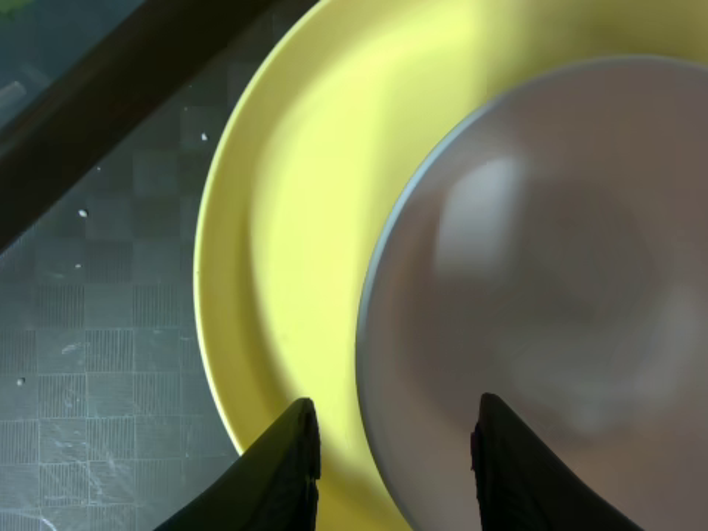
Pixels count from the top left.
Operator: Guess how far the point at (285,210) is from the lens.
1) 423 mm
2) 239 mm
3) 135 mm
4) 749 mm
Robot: 3)
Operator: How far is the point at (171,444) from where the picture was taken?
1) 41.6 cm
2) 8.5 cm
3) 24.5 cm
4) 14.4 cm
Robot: 4)
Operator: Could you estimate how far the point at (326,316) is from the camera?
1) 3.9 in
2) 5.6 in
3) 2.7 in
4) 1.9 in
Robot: 2)
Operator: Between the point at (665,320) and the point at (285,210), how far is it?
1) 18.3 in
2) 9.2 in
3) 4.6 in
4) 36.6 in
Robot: 3)
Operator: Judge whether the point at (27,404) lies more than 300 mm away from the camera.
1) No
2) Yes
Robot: 1)
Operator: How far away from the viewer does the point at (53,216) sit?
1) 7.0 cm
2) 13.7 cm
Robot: 2)
